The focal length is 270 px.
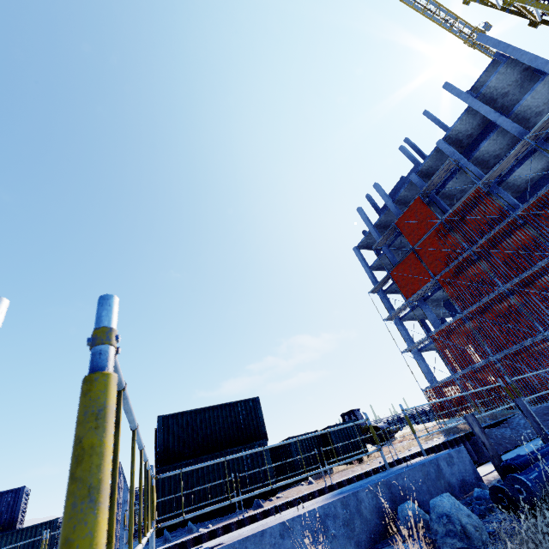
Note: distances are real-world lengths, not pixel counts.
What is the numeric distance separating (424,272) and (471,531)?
28667 mm

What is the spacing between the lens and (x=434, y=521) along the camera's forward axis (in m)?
2.63

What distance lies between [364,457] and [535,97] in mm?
30597

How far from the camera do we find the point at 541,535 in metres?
1.83

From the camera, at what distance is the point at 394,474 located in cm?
378

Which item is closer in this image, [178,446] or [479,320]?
[178,446]

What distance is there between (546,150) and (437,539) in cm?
2850

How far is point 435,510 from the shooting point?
2646 mm

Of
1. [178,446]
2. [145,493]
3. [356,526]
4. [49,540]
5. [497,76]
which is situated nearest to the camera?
[145,493]

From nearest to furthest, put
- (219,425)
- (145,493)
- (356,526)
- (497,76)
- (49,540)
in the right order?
(145,493) < (356,526) < (219,425) < (49,540) < (497,76)

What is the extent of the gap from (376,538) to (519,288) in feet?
80.7

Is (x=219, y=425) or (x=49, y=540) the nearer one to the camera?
(x=219, y=425)

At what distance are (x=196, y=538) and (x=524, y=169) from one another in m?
32.5

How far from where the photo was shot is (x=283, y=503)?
34.9ft

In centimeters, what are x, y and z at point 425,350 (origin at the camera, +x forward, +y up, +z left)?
(3066, -848, -1681)

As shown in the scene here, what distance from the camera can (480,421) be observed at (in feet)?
63.0

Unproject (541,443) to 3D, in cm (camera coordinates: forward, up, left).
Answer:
(571, -352, -556)

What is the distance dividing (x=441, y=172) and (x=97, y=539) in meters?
32.9

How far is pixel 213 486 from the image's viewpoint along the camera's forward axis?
13195mm

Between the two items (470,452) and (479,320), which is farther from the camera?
(479,320)

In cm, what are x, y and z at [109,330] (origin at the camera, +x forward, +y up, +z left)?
(69, -14, 42)

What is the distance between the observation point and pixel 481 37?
25.1m

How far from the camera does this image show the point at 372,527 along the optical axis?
326 cm
